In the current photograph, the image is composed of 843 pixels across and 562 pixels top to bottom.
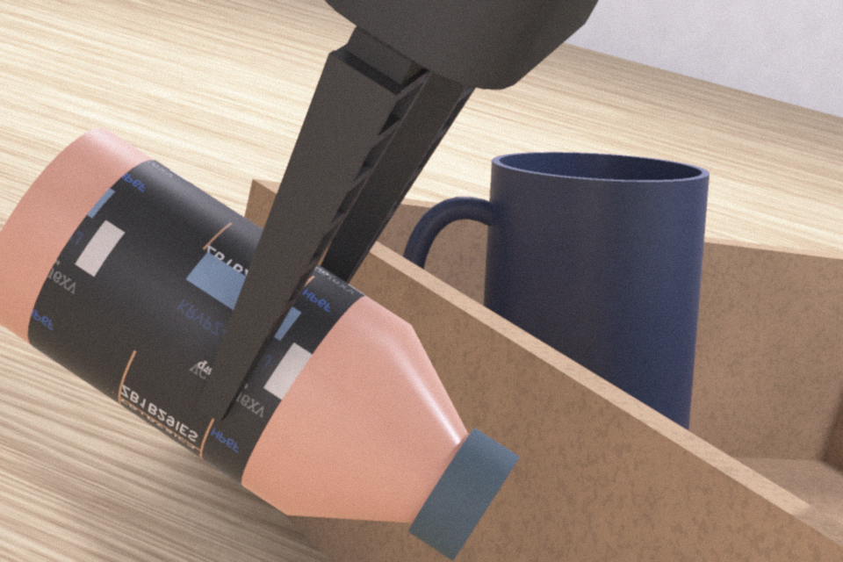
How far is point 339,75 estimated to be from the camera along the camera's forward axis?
345 mm

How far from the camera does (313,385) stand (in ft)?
1.329

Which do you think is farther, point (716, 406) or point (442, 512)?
point (716, 406)

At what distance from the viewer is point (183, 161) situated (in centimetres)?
144.5

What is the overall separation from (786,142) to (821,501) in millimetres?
1973

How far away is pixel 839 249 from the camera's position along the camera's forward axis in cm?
182.5

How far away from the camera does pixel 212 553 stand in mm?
673

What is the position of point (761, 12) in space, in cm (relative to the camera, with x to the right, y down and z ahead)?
(71.2, -56.1, 368.8)

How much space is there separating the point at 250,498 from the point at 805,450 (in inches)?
14.99

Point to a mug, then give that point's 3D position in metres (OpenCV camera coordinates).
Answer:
(594, 262), at (0.068, -0.007, 0.696)

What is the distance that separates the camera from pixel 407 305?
2.173ft

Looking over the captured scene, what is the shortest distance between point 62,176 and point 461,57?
120mm

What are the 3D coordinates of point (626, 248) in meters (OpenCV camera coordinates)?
(0.081, -0.013, 0.695)

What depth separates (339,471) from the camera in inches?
16.09

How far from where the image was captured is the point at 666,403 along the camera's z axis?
718mm

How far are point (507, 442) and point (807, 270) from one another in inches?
15.51

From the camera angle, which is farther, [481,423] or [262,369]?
[481,423]
